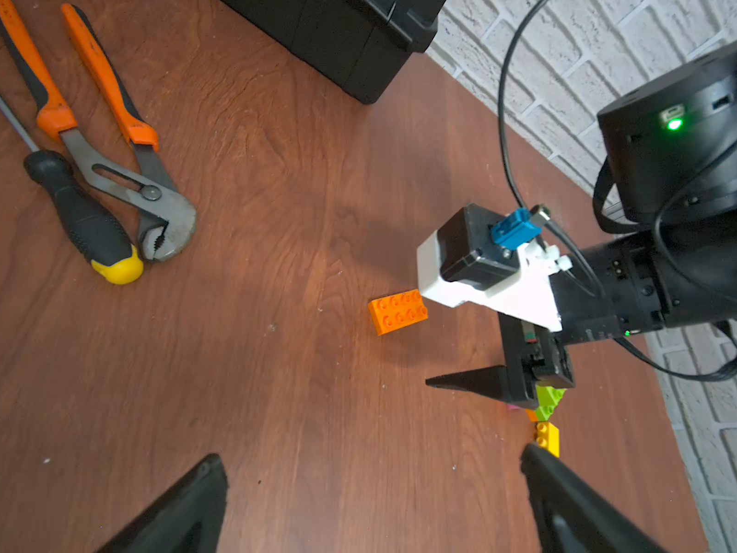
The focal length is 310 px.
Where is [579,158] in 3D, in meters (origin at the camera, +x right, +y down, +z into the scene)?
(0.509, -0.266, 0.736)

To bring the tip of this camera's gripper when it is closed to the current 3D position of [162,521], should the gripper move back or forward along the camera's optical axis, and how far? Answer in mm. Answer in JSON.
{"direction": "back", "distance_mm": 26}

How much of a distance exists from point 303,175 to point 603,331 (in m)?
0.284

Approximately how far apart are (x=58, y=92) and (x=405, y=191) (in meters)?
0.312

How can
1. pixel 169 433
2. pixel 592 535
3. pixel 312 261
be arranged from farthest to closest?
pixel 312 261 > pixel 169 433 > pixel 592 535

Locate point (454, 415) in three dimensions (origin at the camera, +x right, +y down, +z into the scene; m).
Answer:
(0.089, 0.133, 0.310)

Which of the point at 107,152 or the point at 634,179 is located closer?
the point at 634,179

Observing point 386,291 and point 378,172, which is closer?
point 386,291

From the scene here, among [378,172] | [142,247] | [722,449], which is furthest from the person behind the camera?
[722,449]

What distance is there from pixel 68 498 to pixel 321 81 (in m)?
0.414

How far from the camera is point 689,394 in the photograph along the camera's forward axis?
1.995ft

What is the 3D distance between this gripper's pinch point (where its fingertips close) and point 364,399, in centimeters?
18.2

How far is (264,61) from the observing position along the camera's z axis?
35.1 centimetres

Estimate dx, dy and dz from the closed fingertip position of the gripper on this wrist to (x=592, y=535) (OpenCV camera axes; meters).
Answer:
(0.044, -0.001, -0.031)

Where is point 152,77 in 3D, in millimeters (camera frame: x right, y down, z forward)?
(-183, -159, 275)

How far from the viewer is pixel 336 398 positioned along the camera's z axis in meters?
0.258

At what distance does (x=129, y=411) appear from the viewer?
19.1cm

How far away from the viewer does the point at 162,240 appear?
22.6 cm

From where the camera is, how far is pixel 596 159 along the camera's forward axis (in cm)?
72.9

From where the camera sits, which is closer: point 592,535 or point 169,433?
point 592,535

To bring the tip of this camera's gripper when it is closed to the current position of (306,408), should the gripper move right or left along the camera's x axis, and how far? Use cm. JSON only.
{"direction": "left", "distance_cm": 5.2}

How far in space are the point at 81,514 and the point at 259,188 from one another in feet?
0.774

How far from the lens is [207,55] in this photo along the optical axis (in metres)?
0.314

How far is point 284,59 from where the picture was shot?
0.368 m

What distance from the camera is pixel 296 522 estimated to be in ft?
0.699

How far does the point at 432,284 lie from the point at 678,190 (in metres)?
0.134

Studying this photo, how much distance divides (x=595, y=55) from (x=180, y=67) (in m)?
0.682
